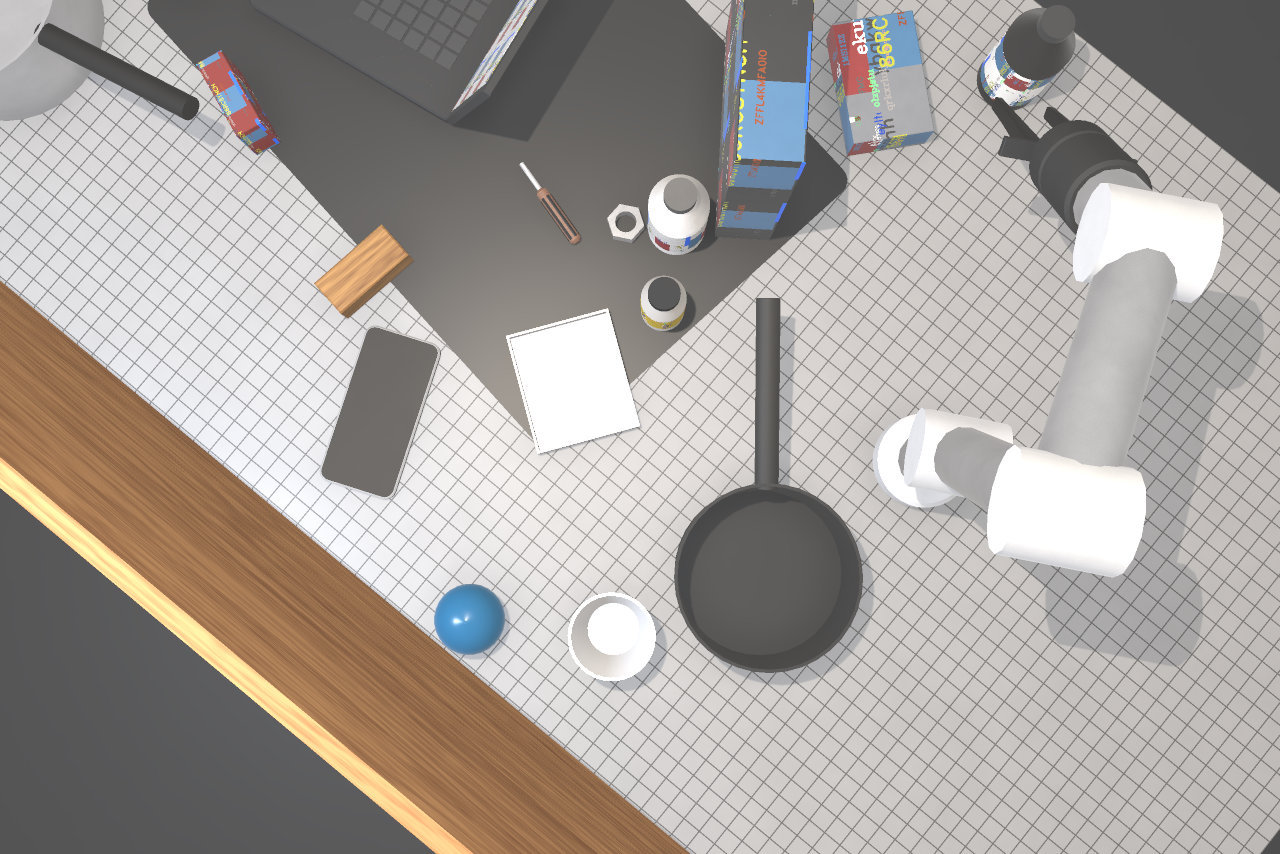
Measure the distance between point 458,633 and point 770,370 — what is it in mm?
374

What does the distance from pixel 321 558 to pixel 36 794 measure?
2.133ft

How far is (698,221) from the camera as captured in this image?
3.876ft

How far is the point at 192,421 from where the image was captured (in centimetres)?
127.1

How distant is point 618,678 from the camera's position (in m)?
1.176

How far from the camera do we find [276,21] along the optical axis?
1287 mm

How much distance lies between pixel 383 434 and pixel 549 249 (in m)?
0.244

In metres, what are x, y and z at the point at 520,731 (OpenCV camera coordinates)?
(-0.152, 0.388, 1.653)

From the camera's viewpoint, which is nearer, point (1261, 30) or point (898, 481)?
point (898, 481)

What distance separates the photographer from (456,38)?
128.1 centimetres

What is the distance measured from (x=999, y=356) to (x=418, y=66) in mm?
639

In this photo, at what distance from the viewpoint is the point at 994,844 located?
1245mm

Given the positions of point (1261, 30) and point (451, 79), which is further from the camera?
point (1261, 30)

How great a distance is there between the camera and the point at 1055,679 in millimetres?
1255

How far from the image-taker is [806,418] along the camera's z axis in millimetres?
1271

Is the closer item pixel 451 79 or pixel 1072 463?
pixel 1072 463

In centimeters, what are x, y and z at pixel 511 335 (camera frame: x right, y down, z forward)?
(-12.5, -8.9, 126.2)

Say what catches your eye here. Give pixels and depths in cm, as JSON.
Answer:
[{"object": "screwdriver", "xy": [554, 209], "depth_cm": 127.1}]
